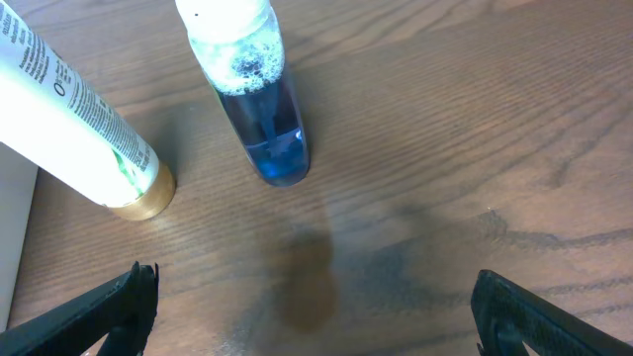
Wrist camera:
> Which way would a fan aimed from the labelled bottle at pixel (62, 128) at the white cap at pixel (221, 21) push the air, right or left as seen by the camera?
right
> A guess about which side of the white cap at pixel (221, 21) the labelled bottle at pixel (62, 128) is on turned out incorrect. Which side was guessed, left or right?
right
